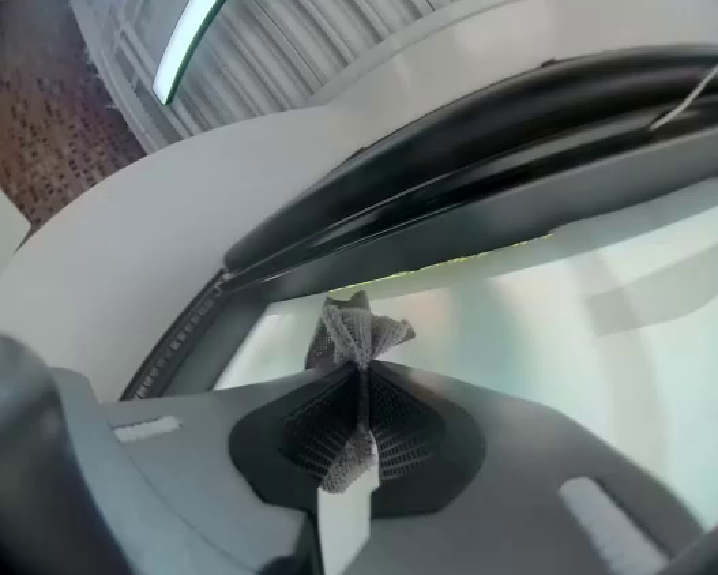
Which is at a greater distance from the camera, the cloth located at (x=352, y=330) or point (x=335, y=218)?
Point (x=335, y=218) is deeper.
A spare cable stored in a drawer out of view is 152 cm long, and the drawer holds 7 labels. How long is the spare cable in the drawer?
152 cm
Depth estimate for point (x=359, y=267), please. Measure in cm.
21.2 cm or so.
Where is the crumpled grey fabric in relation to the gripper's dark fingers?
The crumpled grey fabric is pinched between the gripper's dark fingers.
What's the length of the vector from point (x=335, y=218) to the cloth located at (x=352, y=330)? Measure in cm.
It comes to 10.1 cm.
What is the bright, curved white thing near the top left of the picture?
A glowing light strip
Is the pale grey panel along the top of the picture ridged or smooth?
Ridged
